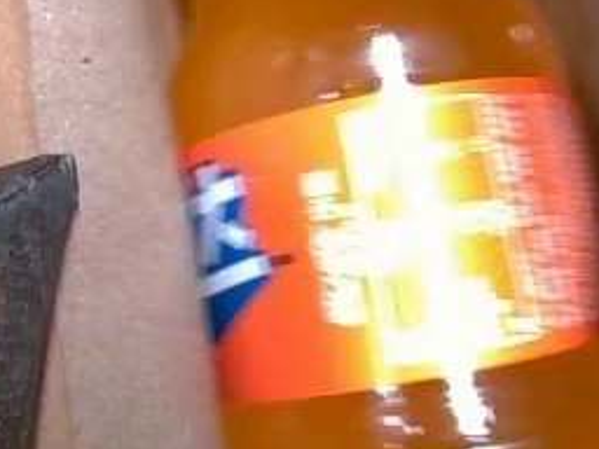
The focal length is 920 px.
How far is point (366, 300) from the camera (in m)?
0.109
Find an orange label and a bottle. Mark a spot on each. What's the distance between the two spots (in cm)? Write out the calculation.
Orange label: pixel (398, 232), depth ≈ 11.0 cm
Bottle: pixel (431, 377), depth ≈ 10.7 cm
Gap in the image plane ≈ 1.7 cm
Depth gap = 11.0 - 10.7 = 0.3 cm
Distance = sqrt(gap in the image plane^2 + depth gap^2) = sqrt(1.7^2 + 0.3^2) = 1.7 cm
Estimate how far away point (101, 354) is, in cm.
10.9
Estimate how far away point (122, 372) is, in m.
0.110
